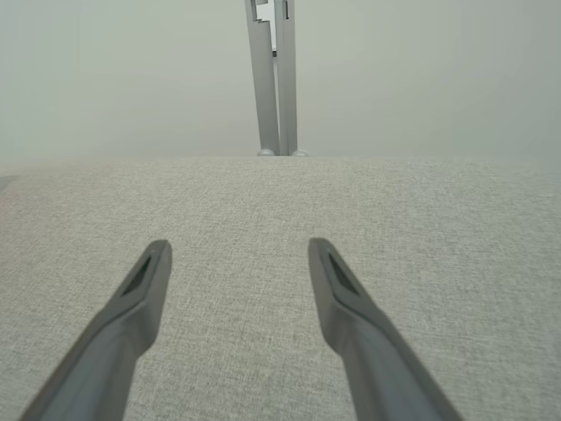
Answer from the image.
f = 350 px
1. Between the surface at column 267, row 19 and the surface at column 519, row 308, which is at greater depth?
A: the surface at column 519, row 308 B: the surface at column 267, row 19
B: the surface at column 267, row 19
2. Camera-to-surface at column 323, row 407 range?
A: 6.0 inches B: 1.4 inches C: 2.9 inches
A: 6.0 inches
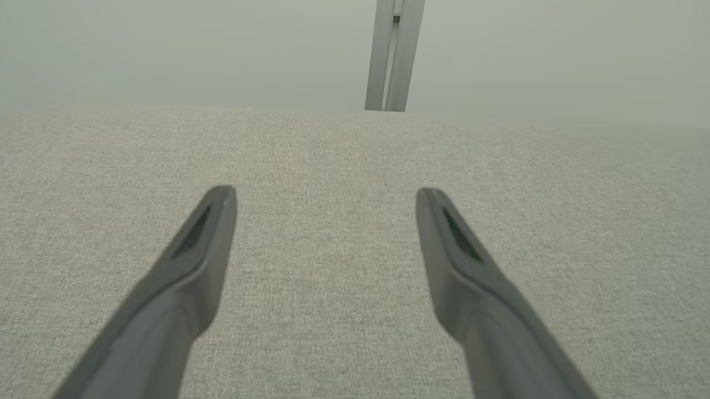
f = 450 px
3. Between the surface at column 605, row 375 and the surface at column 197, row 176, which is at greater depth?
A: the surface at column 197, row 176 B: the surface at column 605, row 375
A: the surface at column 197, row 176
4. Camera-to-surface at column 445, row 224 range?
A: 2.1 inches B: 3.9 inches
B: 3.9 inches
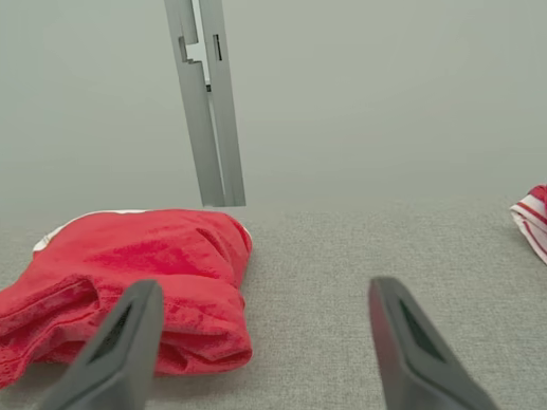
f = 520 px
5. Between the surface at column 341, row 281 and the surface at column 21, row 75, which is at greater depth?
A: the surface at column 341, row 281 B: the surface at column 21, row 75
B: the surface at column 21, row 75
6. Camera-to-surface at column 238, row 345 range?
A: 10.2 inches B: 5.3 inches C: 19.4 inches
A: 10.2 inches
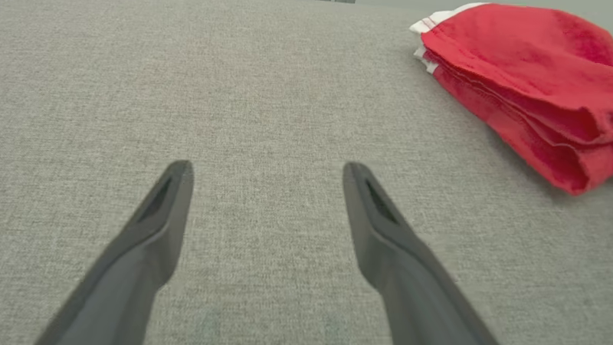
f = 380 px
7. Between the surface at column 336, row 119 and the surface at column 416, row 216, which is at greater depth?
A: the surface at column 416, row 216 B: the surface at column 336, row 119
B: the surface at column 336, row 119
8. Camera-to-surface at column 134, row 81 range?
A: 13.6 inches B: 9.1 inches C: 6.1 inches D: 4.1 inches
B: 9.1 inches
